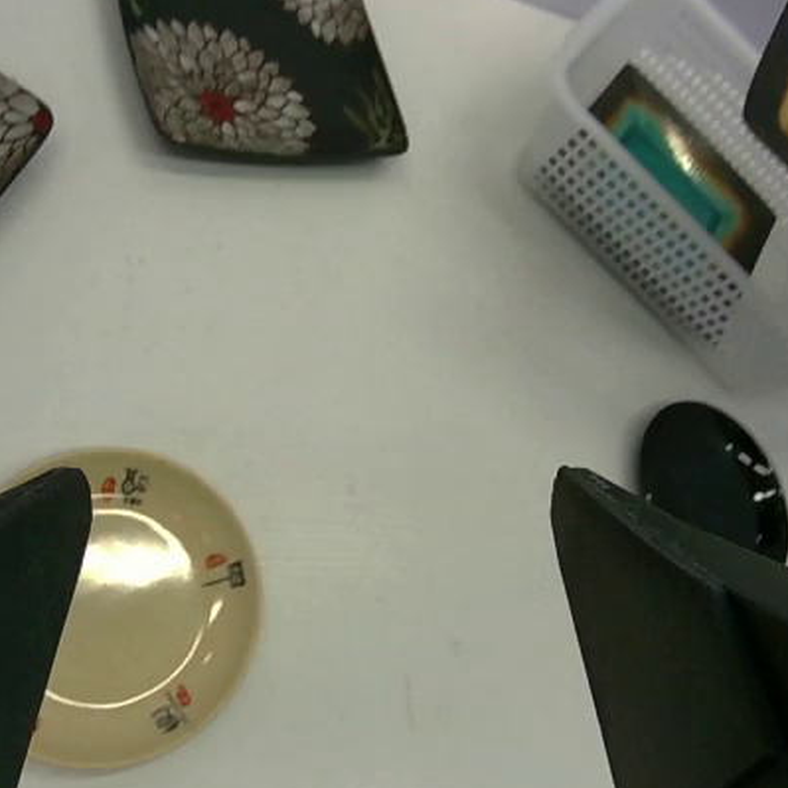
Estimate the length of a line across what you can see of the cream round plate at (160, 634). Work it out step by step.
True size: about 14.7 cm
Edge pixels: (137, 451), (148, 757)
Size in pixels = sqrt((148 - 137)^2 + (757 - 451)^2) = 306 px
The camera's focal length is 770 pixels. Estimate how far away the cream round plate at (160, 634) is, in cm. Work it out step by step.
Distance = focal length * true size / size in pixels = 770 * 14.7 / 306 = 37.0 cm
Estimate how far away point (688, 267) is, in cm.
56.3
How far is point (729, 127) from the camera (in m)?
0.699
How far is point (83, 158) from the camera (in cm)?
46.3
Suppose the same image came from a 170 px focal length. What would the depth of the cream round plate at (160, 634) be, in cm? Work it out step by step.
Distance = focal length * true size / size in pixels = 170 * 14.7 / 306 = 8.2 cm
